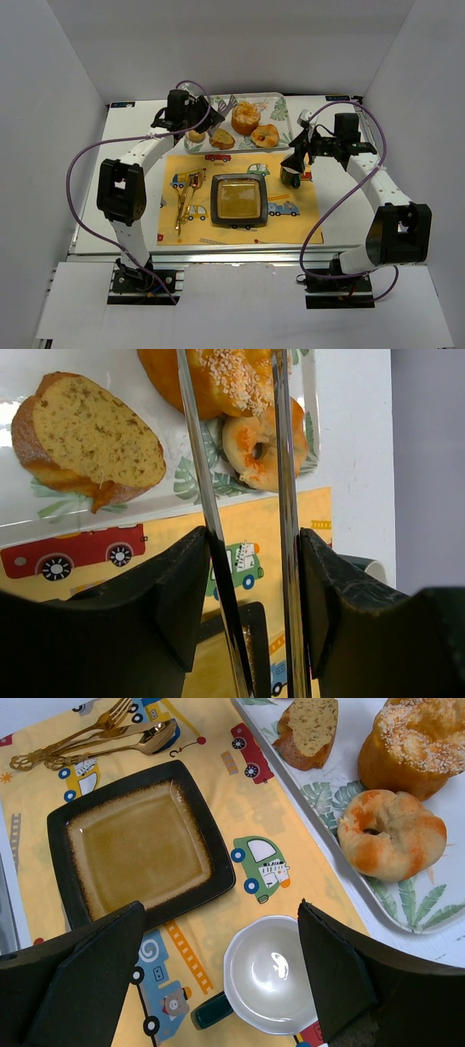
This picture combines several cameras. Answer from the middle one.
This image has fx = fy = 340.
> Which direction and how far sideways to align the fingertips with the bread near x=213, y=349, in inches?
It's 1.3 inches to the left.
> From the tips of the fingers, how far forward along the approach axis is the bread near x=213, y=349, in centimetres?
That'd be 15.4 centimetres.
